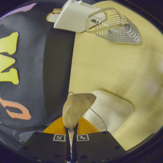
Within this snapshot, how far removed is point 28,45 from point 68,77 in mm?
353

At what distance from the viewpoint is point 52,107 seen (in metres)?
0.548

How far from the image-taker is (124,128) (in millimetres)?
169

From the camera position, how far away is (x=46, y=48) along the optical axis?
1.147 feet

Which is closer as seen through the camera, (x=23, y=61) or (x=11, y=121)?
(x=23, y=61)

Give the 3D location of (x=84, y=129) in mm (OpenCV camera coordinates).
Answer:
(7, 74, 84)

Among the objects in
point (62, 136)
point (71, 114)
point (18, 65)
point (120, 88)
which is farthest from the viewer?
point (18, 65)

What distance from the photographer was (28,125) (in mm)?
496

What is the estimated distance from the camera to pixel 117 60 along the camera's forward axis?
22.1 cm

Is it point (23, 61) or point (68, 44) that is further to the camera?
point (68, 44)

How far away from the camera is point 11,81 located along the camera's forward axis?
0.310 metres

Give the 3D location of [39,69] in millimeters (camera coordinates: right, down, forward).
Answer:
(-237, -89, 378)

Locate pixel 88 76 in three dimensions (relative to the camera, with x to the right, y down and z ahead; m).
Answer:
(0.034, -0.027, 0.345)

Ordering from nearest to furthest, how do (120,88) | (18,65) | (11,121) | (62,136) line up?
(62,136) → (120,88) → (18,65) → (11,121)

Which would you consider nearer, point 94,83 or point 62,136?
point 62,136

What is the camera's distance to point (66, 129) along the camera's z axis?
8.1cm

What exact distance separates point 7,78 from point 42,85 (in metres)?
0.252

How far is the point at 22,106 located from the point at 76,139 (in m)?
0.585

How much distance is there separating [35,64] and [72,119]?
1.312 ft

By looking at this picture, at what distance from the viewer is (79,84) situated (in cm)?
40.4

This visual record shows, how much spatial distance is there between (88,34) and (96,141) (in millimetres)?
433

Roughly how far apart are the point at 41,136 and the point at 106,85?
0.836 ft

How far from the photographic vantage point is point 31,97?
42.2cm
